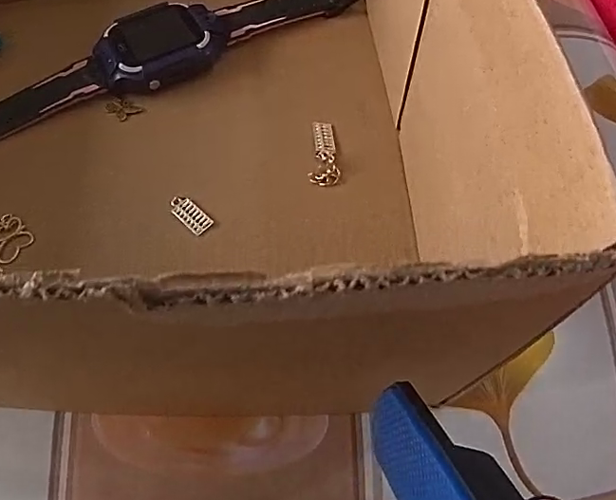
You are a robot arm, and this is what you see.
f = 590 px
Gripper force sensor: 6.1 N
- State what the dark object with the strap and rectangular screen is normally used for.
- It is worn on the wrist to tell the time.
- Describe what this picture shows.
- A dark smartwatch and several small metal charms lie inside an open cardboard box on a patterned surface, with a blue gripper tip in the foreground.
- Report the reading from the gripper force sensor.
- 6.1 N
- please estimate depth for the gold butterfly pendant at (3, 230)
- ~0.203 m
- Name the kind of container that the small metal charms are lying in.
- An open cardboard box
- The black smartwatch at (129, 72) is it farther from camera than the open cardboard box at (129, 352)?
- yes
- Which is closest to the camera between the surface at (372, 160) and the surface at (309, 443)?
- the surface at (309, 443)
